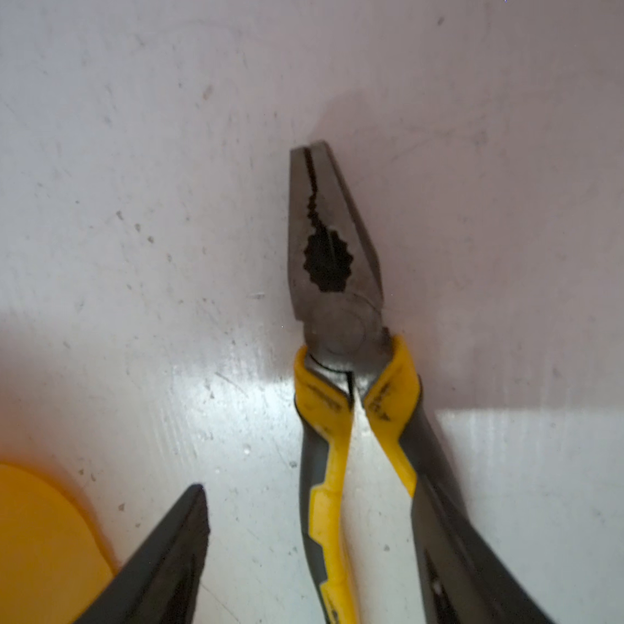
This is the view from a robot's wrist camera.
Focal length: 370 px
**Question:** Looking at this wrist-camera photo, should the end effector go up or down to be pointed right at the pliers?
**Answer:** up

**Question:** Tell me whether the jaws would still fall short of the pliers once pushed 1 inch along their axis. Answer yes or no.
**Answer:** No

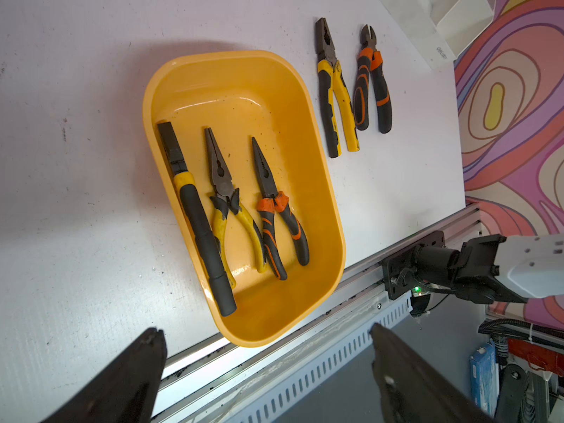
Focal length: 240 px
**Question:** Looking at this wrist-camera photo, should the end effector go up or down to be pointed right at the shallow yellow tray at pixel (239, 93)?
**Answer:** up

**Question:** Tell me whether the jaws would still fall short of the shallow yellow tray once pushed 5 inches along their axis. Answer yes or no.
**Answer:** Yes

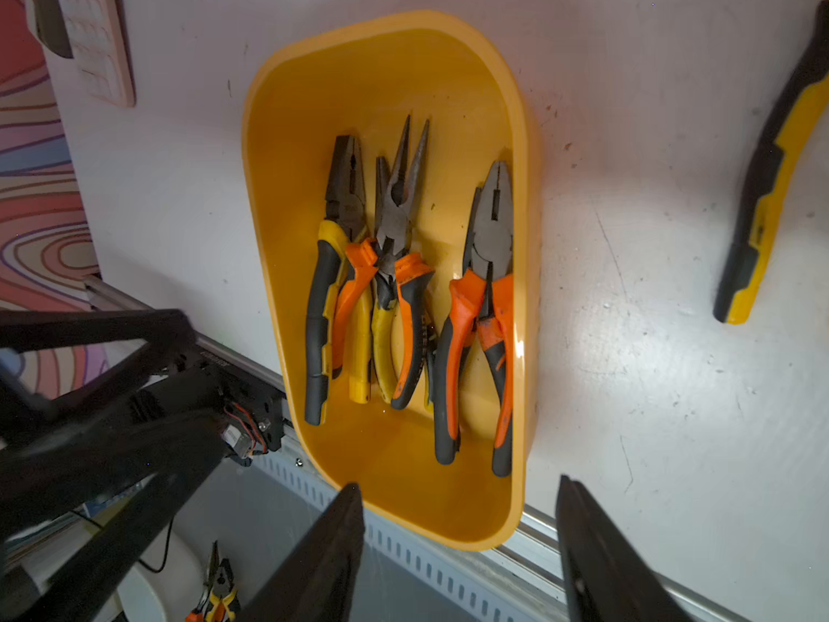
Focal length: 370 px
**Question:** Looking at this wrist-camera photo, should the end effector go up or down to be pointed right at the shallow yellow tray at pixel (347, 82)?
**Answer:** up

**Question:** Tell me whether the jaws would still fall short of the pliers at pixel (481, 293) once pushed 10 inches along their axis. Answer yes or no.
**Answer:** No

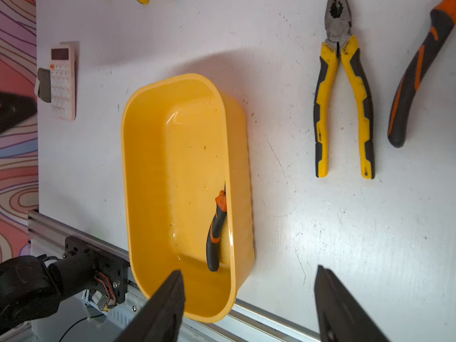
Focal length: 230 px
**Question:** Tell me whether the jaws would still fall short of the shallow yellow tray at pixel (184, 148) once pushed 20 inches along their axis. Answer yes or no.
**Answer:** No

